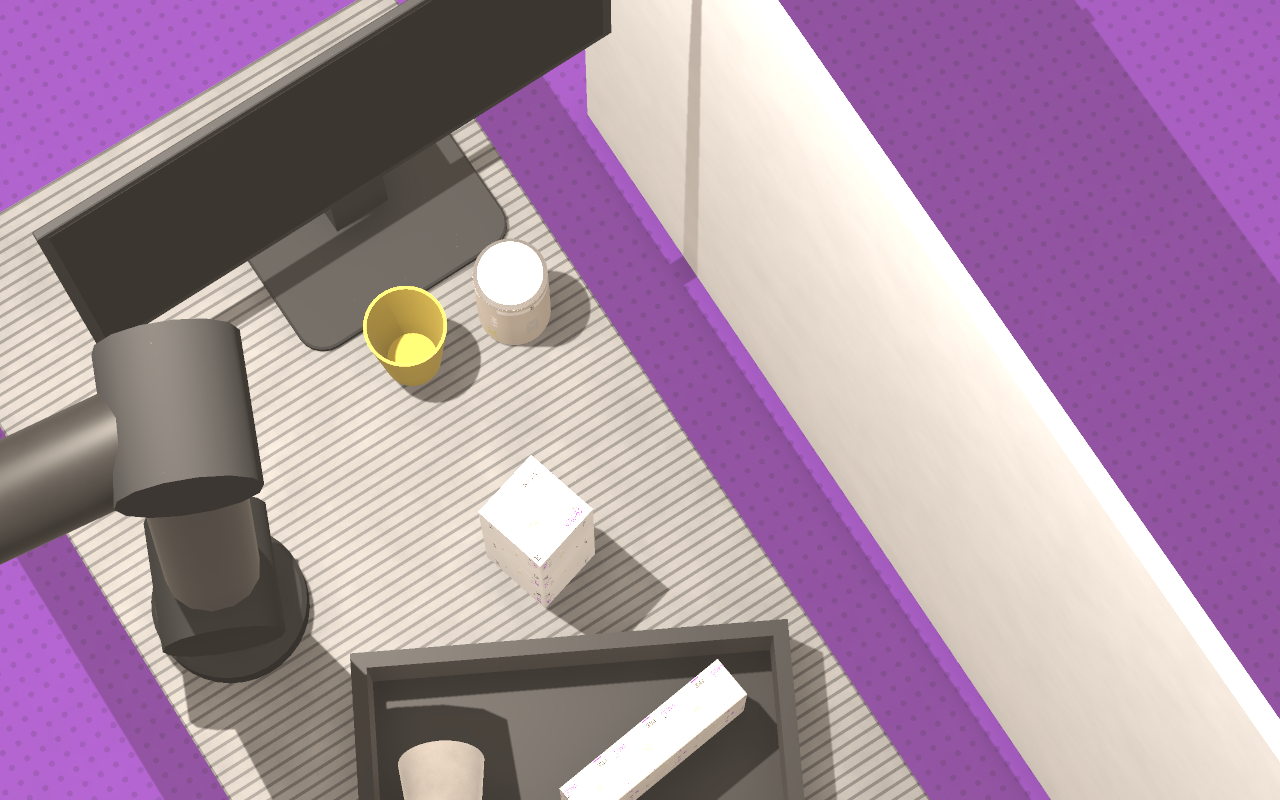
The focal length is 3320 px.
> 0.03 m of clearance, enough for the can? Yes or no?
no
